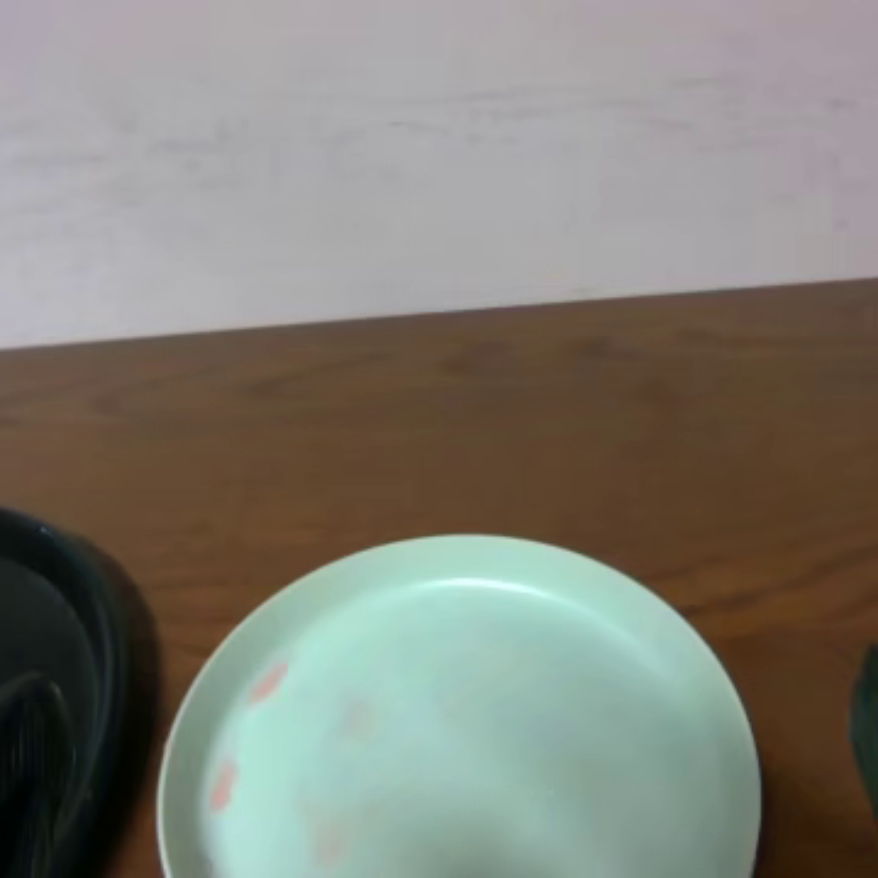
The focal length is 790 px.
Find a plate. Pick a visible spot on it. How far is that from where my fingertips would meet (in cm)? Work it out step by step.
Where the fingertips would meet: at (435, 726), depth ≈ 9.5 cm
Plate: at (462, 715), depth ≈ 28.5 cm
Ahead = object depth - fingertip depth = 28.5 - 9.5 = 19.0 cm
Right of the fingertips ≈ 0.9 cm
Down from the fingertips ≈ 6.6 cm
Total distance = √(ahead² + right² + down²) = √(19.0² + 0.9² + 6.6²) = 20.1 cm
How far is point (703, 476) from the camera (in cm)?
41.0
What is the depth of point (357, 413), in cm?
49.1
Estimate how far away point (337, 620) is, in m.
0.316
